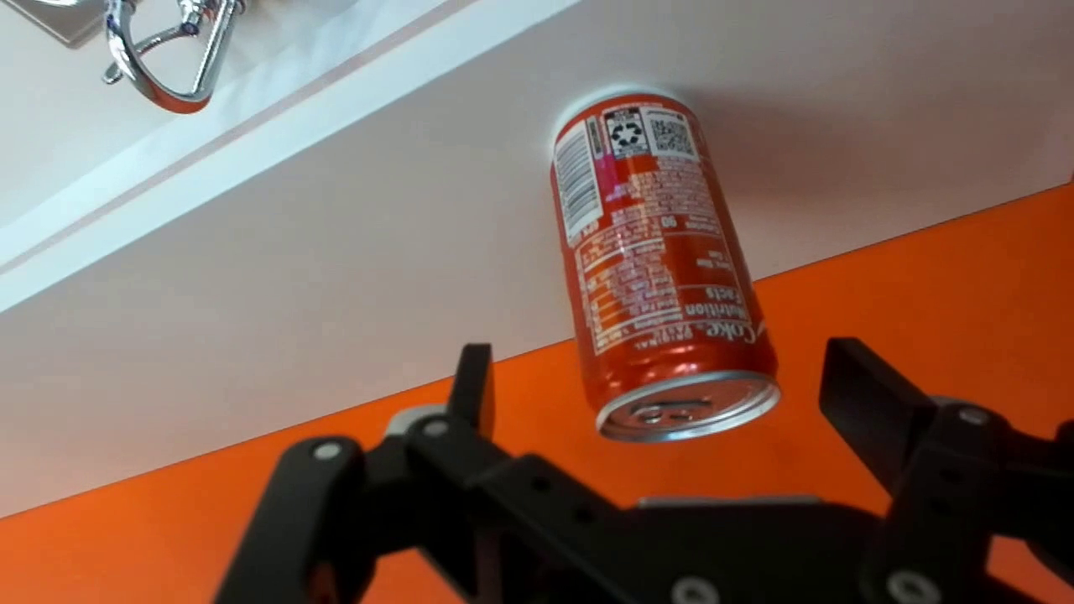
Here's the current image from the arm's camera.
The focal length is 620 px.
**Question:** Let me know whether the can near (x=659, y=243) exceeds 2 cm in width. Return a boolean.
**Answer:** true

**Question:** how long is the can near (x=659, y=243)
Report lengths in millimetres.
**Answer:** 113 mm

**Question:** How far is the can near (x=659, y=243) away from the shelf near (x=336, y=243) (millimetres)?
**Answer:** 153 mm

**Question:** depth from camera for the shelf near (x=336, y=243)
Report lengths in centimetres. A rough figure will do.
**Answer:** 26 cm

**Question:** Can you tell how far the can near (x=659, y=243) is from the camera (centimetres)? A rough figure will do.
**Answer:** 17 cm

